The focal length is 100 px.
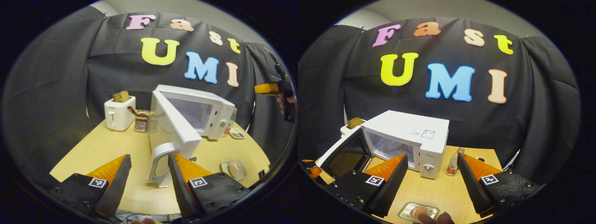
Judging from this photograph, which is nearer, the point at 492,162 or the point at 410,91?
the point at 492,162

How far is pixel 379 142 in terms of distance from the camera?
1.481 ft

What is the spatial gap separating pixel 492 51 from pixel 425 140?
0.889 meters

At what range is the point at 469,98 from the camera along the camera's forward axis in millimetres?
686

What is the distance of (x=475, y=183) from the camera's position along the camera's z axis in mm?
70

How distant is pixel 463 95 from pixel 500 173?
0.642 metres

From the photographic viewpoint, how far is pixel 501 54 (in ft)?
2.069

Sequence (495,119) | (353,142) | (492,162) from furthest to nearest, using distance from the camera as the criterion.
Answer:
(495,119) > (492,162) > (353,142)

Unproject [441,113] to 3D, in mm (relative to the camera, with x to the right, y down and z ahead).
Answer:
(-40, 9, 699)

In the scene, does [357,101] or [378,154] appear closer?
[378,154]

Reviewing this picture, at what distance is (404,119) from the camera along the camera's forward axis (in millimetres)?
475

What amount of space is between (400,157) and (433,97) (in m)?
0.589

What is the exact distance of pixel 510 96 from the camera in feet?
2.271

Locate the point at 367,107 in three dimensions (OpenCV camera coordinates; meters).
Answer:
(-0.692, -0.054, 0.672)

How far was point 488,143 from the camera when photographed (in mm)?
763

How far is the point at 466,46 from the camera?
0.611m

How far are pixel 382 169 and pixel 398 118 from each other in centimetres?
43.5

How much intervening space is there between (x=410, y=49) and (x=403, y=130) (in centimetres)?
68.1

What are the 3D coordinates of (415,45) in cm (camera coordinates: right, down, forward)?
(-21.5, -59.5, 58.3)

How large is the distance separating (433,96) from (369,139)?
50.8 centimetres

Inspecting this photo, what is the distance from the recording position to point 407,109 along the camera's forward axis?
69.0cm

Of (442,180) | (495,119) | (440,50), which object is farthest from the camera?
(495,119)

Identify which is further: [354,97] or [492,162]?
[354,97]
